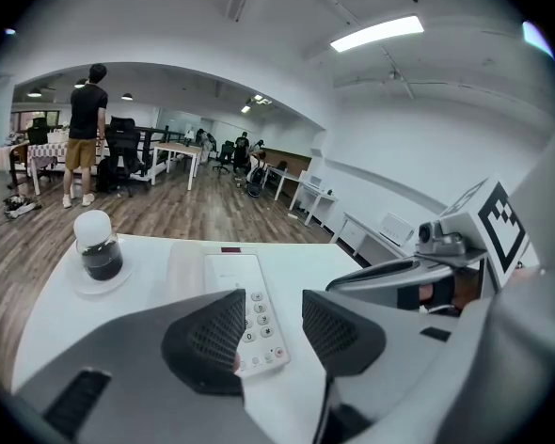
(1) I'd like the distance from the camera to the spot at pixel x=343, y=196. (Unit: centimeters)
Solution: I'd say 265.9 centimeters.
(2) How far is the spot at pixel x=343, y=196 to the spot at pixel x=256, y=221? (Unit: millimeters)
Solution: Close to 1785 millimeters.
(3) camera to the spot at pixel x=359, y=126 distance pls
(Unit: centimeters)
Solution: Roughly 223.0 centimeters.
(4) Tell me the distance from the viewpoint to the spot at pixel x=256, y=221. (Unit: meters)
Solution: 2.214 meters.
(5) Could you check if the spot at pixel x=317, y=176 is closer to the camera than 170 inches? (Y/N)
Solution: Y
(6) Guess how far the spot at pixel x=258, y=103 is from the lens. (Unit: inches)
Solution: Somewhere near 151.7 inches.
